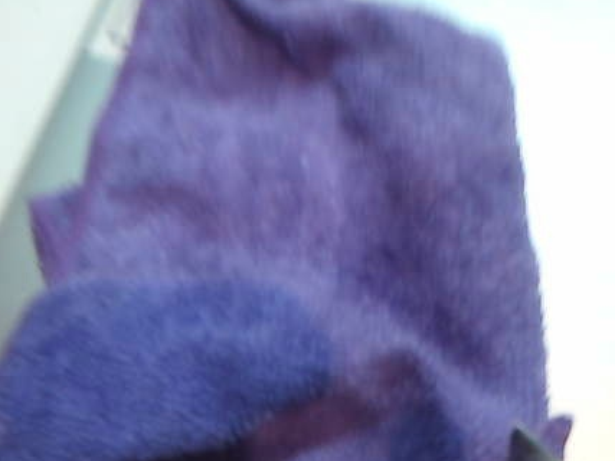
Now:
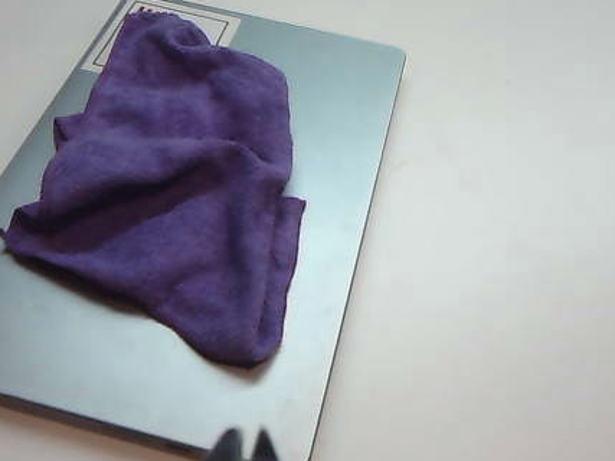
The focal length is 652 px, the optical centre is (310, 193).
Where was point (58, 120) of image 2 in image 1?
[36, 204]
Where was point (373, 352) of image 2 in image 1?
out of view
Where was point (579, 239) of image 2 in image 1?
out of view
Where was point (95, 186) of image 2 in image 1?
out of view
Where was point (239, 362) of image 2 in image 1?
out of view
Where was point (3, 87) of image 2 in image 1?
out of view
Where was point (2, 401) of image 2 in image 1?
out of view
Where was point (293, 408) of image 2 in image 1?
out of view
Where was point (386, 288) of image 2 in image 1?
out of view
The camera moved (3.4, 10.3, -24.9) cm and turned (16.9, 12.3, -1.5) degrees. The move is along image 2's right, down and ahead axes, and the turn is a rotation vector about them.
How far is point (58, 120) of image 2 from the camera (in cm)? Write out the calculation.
In image 1: (36, 204)
Lens distortion: small
With the camera's turn undone = (36, 204) rotated by (-16.9, -12.3, 1.5) degrees = (-173, 408)
Disparity in y = 408 - 120 = 288 px
Pixels from centre = 408 - 193 = 215 px
Depth = (focal length * move down - pixels from centre * move ahead) / disparity = (652 * 10.3 - 215 * (-24.9)) / 288 = (6715.6 - (-5353.5)) / 288 = 12069.1 / 288 = 41.9 cm
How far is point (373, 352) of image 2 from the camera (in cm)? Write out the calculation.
In image 1: out of view, so can't triangulate
Depth ~ 38.2 cm
